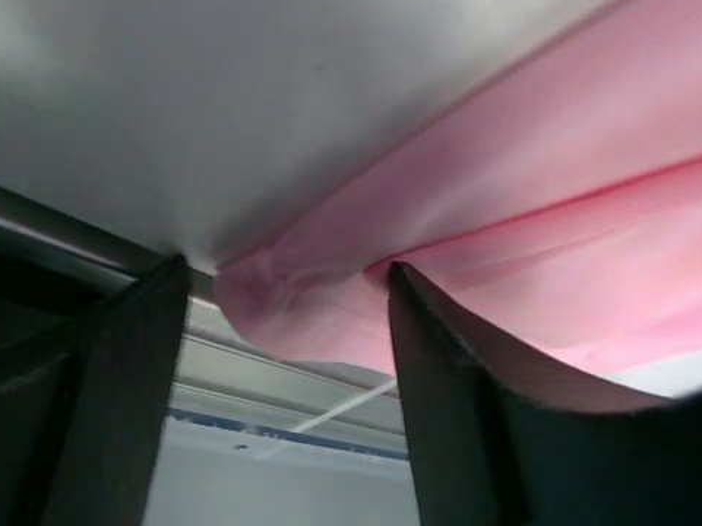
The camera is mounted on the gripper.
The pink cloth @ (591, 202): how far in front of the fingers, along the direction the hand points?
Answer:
0.7 cm
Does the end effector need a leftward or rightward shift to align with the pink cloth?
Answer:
right
